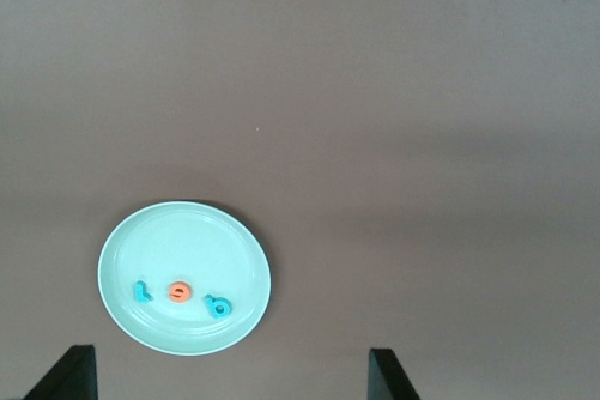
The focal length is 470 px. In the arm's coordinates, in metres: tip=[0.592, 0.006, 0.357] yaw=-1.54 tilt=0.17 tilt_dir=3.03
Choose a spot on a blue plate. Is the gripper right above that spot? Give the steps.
Blue plate: pixel (173, 248)
Going straight down, the gripper lands at: (261, 152)
Error right in the picture ≈ -0.105 m
Error up in the picture ≈ -0.113 m
Picture right, in the arm's axes = (cos(yaw), sin(yaw)) = (cos(-1.54), sin(-1.54)) = (0.031, -1.000)
Picture up, in the arm's axes = (-sin(yaw), cos(yaw)) = (1.000, 0.031)
Move = error right × picture right + error up × picture up = -0.105 × (0.031, -1.000) + (-0.113) × (1.000, 0.031) = (-0.116, 0.101) m
Target = tip + move = (0.592, 0.006) + (-0.116, 0.101) = (0.476, 0.107) m
Length of the move = √((-0.116)² + 0.101²) = 0.154 m
Lined up (within 0.02 m)? 0.154 ≥ 0.02, so no
